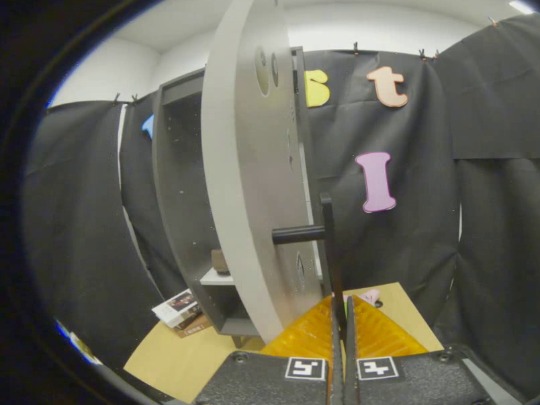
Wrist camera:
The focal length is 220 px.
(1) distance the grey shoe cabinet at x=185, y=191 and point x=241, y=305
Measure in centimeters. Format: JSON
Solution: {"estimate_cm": 50.2}
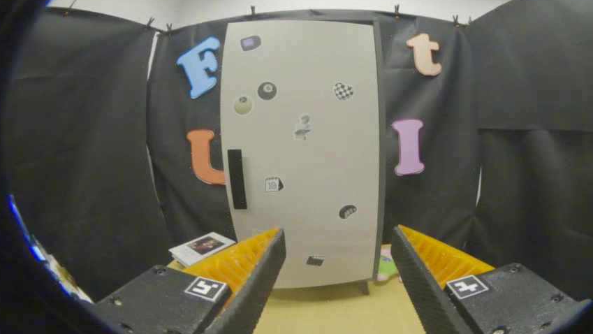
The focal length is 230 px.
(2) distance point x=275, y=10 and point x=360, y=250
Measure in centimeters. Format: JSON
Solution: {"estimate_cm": 146.8}
